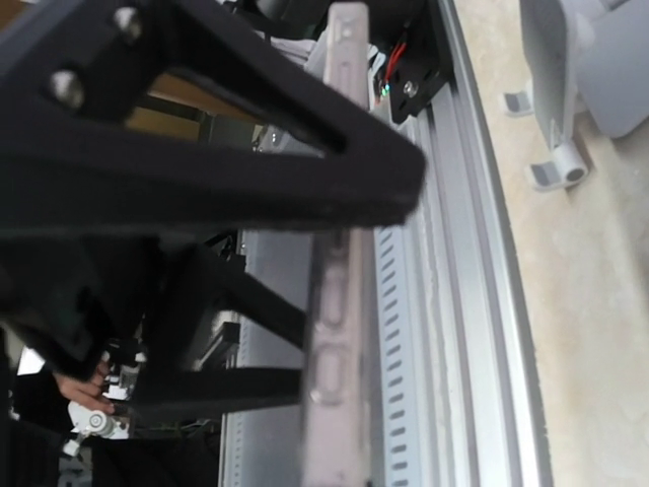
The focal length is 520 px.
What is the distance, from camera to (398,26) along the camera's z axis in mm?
400

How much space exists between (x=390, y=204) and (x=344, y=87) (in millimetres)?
45

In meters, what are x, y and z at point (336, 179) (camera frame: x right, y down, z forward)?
(0.003, -0.010, 0.083)

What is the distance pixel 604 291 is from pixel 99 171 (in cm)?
20.2

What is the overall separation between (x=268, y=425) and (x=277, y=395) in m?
0.412

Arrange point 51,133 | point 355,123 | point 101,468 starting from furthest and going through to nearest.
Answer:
point 101,468
point 355,123
point 51,133

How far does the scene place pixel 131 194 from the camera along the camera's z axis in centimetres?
7.6

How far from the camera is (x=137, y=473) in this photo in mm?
908

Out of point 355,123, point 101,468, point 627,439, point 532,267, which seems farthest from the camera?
point 101,468

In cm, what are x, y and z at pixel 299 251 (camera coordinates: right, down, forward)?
(-2.2, 0.8, 57.1)

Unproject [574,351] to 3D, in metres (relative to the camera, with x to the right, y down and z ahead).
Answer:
(0.111, 0.047, 0.210)

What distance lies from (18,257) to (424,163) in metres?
0.081

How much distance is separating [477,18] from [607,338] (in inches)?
9.49

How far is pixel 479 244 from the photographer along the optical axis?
286mm

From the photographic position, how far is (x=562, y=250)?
0.751 ft

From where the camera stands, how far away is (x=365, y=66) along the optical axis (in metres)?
0.124

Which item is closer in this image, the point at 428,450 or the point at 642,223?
the point at 642,223

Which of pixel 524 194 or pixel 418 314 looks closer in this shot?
pixel 524 194

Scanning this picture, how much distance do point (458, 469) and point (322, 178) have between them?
0.228 meters

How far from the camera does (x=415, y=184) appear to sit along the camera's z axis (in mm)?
87

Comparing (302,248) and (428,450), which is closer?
(428,450)

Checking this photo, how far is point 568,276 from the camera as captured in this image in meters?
0.222

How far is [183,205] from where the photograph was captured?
3.10 inches
